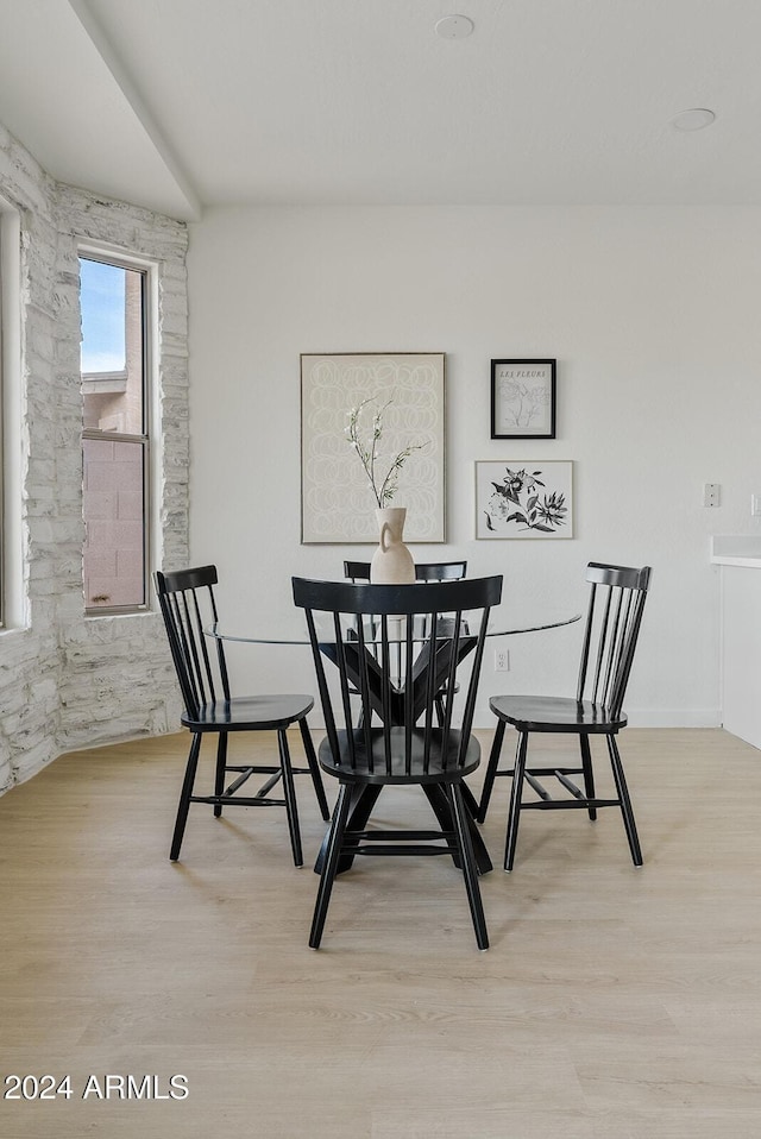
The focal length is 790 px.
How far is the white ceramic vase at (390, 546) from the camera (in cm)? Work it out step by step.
Endpoints: (392, 507), (392, 584)
True size ≈ 25.7 cm
Size in pixels = 584 - 507 = 77 px
Distance = focal length × true size / size in pixels = 790 × 25.7 / 77 = 263.7 cm
